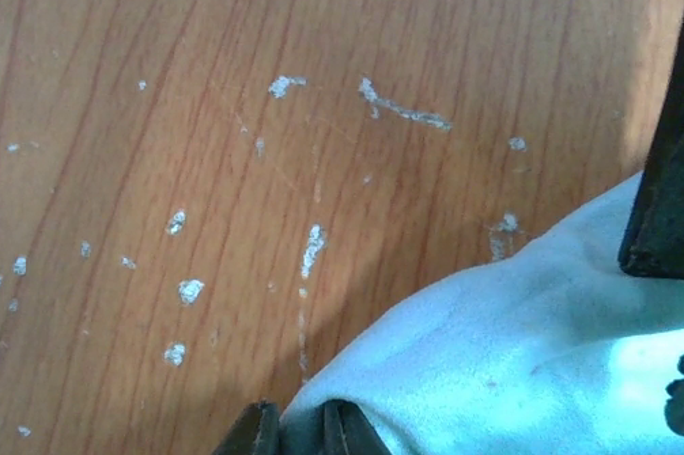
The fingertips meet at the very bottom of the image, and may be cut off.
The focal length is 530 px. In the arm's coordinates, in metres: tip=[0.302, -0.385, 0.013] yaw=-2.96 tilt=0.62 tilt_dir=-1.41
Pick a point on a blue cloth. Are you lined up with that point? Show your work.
Blue cloth: pixel (516, 375)
Where the gripper would land, going straight down: (300, 436)
Error right in the picture: about 0.036 m
Error up in the picture: about 0.011 m
Picture right, in the arm's axes = (cos(yaw), sin(yaw)) = (cos(-2.96), sin(-2.96)) = (-0.984, -0.181)
Picture up, in the arm's axes = (-sin(yaw), cos(yaw)) = (0.181, -0.984)
Move = error right * picture right + error up * picture up = 0.036 * (-0.984, -0.181) + 0.011 * (0.181, -0.984) = (-0.033, -0.017) m
Goal = tip + move = (0.302, -0.385) + (-0.033, -0.017) = (0.269, -0.402) m
Length of the move = sqrt((-0.033)^2 + (-0.017)^2) = 0.037 m
Lined up (within 0.02 m)? 0.037 >= 0.02, so no
